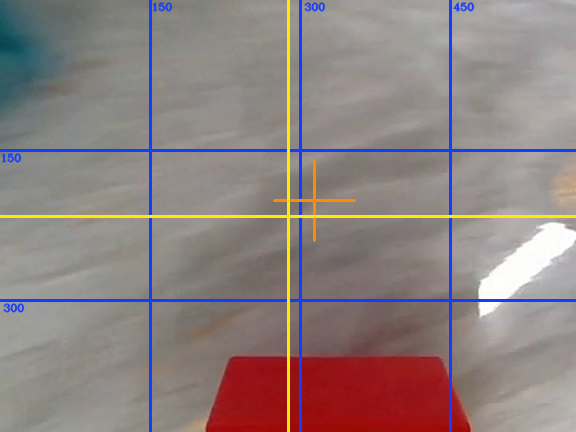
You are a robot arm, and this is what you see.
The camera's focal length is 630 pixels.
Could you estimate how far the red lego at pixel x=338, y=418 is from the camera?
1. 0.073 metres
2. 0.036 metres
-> 1. 0.073 metres
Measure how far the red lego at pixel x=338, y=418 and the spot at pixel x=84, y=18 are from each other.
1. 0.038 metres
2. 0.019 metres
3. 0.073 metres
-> 3. 0.073 metres
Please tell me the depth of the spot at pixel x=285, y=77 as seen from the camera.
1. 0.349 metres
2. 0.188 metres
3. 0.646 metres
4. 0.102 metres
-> 4. 0.102 metres
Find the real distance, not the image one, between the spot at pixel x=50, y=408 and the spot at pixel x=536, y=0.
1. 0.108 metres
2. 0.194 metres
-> 1. 0.108 metres
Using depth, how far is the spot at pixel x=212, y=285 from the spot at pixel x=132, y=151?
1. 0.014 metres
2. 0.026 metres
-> 2. 0.026 metres
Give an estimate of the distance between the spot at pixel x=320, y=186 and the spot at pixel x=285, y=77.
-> 0.018 metres
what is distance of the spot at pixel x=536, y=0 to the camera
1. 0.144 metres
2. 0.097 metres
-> 2. 0.097 metres
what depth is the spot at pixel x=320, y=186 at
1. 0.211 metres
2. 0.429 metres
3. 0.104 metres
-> 3. 0.104 metres
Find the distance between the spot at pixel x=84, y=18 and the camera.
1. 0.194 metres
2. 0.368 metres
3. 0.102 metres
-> 3. 0.102 metres
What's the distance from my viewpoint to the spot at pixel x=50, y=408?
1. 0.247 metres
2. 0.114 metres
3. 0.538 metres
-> 2. 0.114 metres
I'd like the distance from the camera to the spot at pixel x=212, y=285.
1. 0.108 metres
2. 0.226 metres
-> 1. 0.108 metres
